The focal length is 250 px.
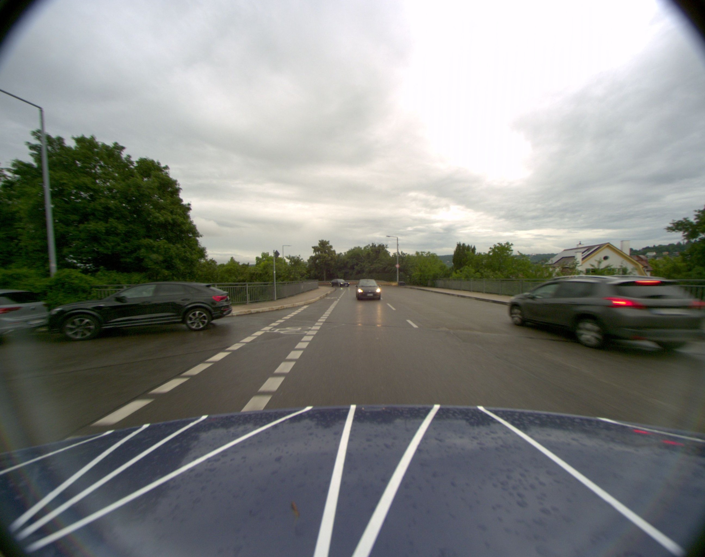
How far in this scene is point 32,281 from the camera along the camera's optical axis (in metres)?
9.59

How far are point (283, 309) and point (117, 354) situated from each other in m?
7.64

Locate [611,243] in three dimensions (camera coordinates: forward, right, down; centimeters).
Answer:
(3244, 3377, -492)

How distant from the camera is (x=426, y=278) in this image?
3627 centimetres

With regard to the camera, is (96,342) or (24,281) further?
(24,281)

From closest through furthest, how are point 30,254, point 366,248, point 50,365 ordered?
point 50,365, point 30,254, point 366,248

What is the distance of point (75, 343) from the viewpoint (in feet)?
21.8

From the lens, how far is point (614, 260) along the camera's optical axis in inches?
1287

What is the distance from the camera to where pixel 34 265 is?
10.7 meters

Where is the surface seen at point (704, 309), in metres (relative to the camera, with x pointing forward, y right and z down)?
(3.76, 5.32, 0.43)

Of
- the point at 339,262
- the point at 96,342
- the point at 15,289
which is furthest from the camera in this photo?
the point at 339,262

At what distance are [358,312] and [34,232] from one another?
16762 mm

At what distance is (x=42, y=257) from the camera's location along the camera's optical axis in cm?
1081

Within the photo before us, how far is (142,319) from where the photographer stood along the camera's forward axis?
7.10 m

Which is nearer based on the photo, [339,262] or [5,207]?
[5,207]

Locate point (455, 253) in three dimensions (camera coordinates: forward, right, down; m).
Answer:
(37.10, 15.17, -4.13)

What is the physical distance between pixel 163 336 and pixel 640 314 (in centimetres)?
1153

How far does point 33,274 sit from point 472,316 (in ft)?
59.1

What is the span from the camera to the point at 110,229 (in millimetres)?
11075

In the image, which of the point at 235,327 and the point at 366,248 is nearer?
the point at 235,327

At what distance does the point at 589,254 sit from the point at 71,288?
49793 mm

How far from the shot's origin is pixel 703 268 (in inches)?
769

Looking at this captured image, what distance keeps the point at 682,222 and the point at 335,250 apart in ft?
163
